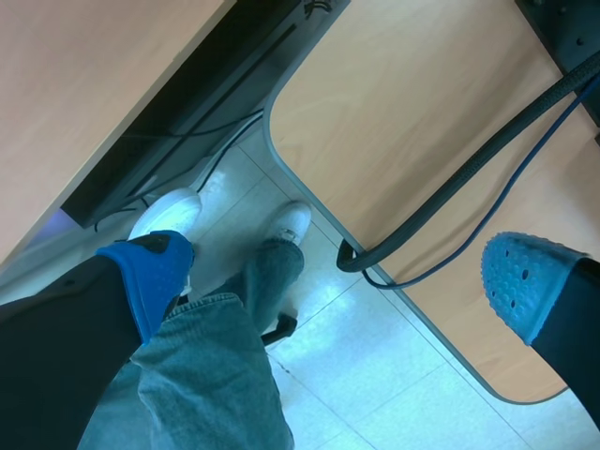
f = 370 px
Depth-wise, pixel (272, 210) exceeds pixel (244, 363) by 47.3cm.
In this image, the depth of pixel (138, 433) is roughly 64.1cm.
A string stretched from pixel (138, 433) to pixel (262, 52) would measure 66.8cm.
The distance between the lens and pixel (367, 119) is 33.8cm.
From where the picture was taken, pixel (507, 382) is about 41.6cm away.
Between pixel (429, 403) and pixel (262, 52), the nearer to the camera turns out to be pixel (262, 52).
